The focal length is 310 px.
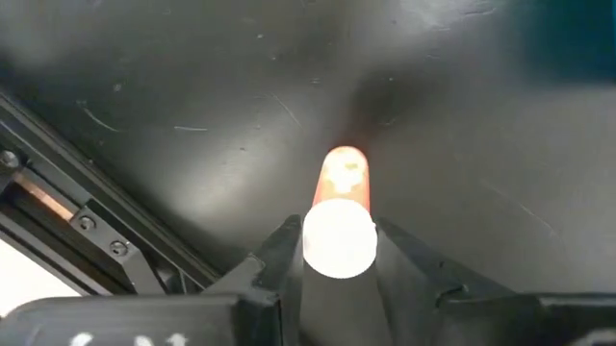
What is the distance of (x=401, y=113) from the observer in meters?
0.147

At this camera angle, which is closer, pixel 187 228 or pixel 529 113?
pixel 529 113

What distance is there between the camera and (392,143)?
0.505ft

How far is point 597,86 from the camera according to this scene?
13.3 centimetres

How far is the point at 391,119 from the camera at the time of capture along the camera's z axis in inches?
5.84

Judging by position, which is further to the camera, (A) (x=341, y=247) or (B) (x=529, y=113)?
(B) (x=529, y=113)

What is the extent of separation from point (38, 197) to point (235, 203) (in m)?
0.112

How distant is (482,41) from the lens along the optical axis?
0.424 feet

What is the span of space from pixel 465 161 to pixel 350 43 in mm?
81

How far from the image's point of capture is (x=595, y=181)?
153mm

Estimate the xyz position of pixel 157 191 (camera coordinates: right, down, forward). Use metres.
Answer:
(-0.087, 0.009, 0.176)

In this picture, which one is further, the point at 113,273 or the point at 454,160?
the point at 113,273

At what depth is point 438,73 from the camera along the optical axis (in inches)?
5.38

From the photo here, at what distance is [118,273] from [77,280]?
28mm

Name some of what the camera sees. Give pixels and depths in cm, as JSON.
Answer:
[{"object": "amber medicine bottle", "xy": [344, 180], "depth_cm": 11.9}, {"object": "metal frame rail", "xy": [58, 208], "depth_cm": 17.7}]

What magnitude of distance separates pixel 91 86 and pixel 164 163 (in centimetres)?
5.0

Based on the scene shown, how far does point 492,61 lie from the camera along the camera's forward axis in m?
0.132

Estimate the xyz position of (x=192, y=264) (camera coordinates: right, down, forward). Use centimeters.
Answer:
(-7.0, 5.3, 18.4)
